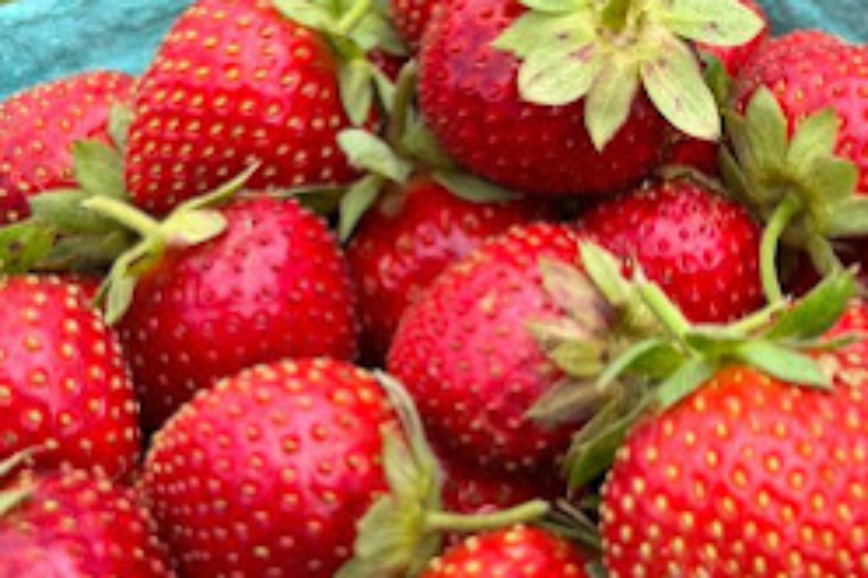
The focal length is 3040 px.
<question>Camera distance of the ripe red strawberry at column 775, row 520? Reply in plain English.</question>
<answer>Measured from the camera, the ripe red strawberry at column 775, row 520 is 27 centimetres away.</answer>
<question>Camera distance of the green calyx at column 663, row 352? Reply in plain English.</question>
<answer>Measured from the camera, the green calyx at column 663, row 352 is 28 centimetres away.</answer>
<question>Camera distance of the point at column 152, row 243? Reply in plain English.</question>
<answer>Measured from the camera, the point at column 152, row 243 is 29 centimetres away.</answer>
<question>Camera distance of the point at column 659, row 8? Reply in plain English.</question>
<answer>Measured from the camera, the point at column 659, row 8 is 30 centimetres away.</answer>
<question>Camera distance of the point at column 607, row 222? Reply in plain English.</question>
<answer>Measured from the camera, the point at column 607, row 222 is 30 centimetres away.</answer>
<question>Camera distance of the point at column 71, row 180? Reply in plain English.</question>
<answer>Measured from the camera, the point at column 71, row 180 is 31 centimetres away.</answer>
